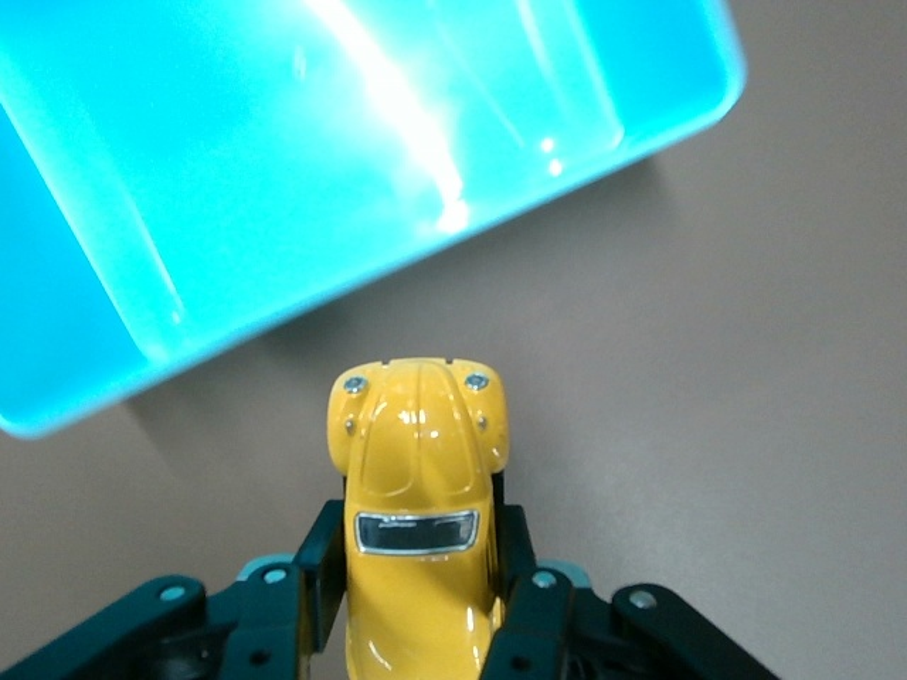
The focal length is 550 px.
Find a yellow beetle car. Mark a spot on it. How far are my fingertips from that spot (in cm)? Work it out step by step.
Where the fingertips would meet: at (423, 553), depth: about 16.4 cm
Yellow beetle car: at (415, 527), depth: about 13.2 cm
Forward = object depth - fingertip depth = 13.2 - 16.4 = -3.2 cm
Right of the fingertips: about 0.0 cm
Down from the fingertips: about -1.8 cm
Distance = sqrt(forward^2 + right^2 + down^2) = sqrt((-3.2)^2 + 0.0^2 + (-1.8)^2) = 3.7 cm
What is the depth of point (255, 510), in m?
0.329
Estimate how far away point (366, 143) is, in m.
0.301
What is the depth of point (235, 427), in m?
0.321
